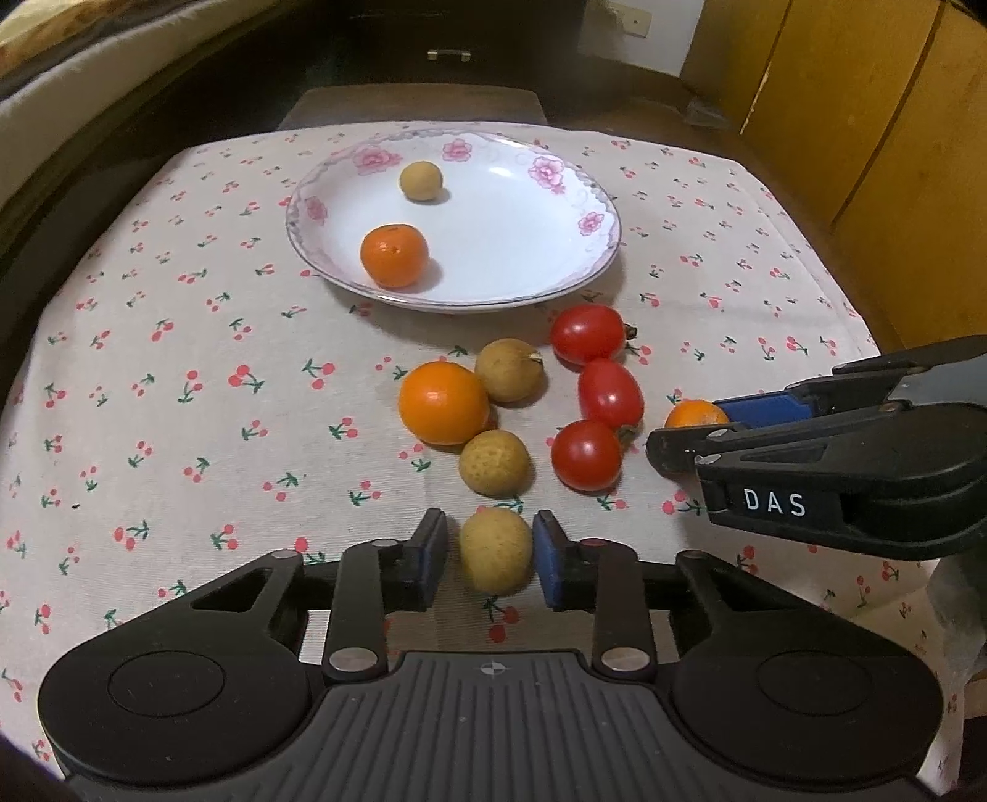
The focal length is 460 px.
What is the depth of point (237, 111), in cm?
44.5
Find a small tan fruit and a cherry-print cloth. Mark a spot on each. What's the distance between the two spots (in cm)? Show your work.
Small tan fruit: at (509, 369), depth ~ 19.1 cm
Cherry-print cloth: at (200, 413), depth ~ 18.3 cm
Offset in the image plane ~ 14.3 cm
Depth offset = 19.1 - 18.3 = 0.8 cm
Distance = sqrt(offset in the image plane**2 + depth offset**2) = sqrt(14.3**2 + 0.8**2) = 14.3 cm
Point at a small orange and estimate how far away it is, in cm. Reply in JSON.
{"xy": [392, 252], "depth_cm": 20.4}
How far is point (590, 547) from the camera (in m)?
0.111
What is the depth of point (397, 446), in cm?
19.0
